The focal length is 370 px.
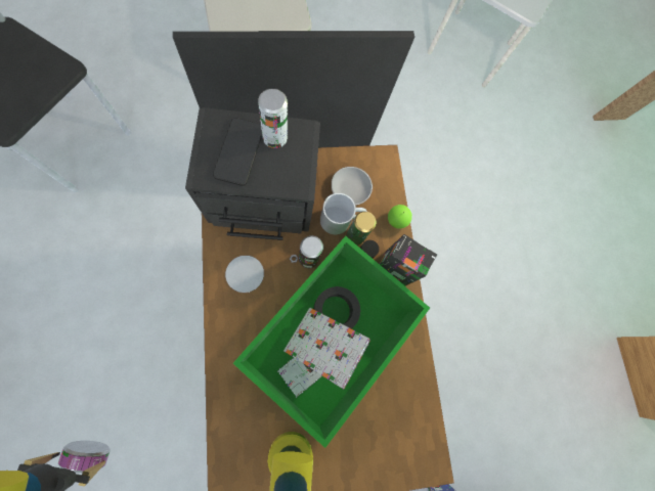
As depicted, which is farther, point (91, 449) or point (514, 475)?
point (514, 475)

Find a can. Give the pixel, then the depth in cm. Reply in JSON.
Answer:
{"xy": [310, 252], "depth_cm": 84.5}

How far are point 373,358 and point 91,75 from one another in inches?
81.39

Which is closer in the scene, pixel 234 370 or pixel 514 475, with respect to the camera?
pixel 234 370

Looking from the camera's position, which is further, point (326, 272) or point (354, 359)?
point (326, 272)

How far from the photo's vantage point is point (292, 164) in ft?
2.604

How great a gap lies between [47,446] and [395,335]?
61.30 inches

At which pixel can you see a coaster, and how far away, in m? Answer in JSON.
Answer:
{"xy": [245, 273], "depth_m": 0.946}

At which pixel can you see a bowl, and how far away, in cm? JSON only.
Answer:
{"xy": [352, 184], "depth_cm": 104.1}

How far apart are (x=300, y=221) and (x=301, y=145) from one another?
182 mm

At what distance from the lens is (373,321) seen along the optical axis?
950mm

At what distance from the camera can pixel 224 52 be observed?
3.009 ft

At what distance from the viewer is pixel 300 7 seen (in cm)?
161.9

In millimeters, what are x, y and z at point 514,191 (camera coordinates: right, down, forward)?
(1030, -296, 2023)

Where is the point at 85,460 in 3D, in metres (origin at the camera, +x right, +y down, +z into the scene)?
(-0.470, 0.419, 0.713)

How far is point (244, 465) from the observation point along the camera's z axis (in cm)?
83.9

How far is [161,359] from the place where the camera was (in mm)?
1623

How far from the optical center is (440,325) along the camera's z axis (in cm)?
179.1

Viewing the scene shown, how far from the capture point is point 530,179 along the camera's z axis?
2.054 metres

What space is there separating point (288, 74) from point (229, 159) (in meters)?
0.391
